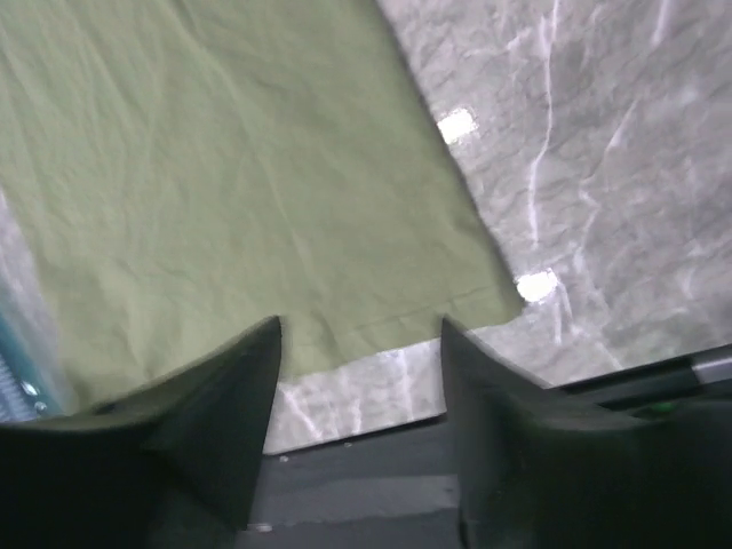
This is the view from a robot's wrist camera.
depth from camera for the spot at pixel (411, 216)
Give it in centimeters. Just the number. 26.8
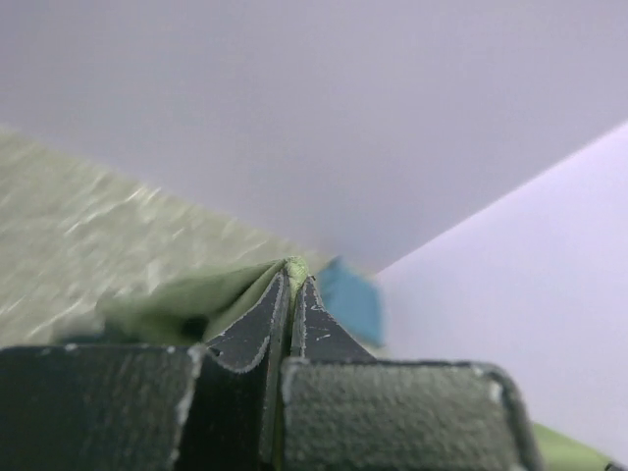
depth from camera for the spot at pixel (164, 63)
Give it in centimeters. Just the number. 58.4
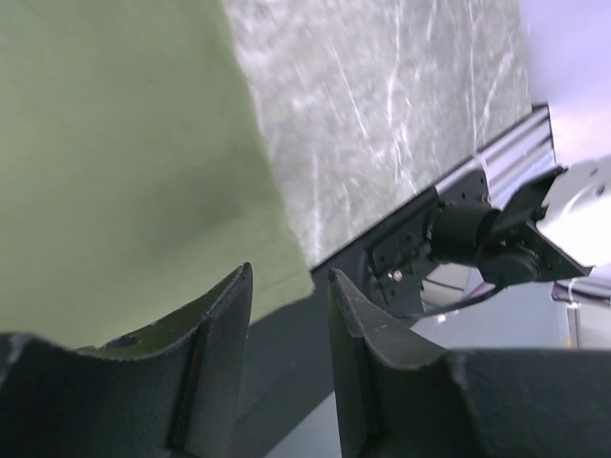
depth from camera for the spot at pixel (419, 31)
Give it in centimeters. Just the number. 36.7
